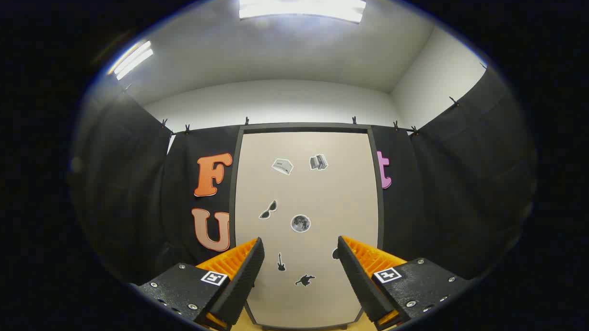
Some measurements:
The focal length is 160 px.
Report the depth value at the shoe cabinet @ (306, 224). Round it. 34 centimeters
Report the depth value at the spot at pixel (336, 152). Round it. 40 centimeters
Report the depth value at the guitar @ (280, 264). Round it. 31 centimeters
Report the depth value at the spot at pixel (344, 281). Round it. 29 centimeters
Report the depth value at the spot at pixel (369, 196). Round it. 36 centimeters
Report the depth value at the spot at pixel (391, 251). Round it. 71 centimeters
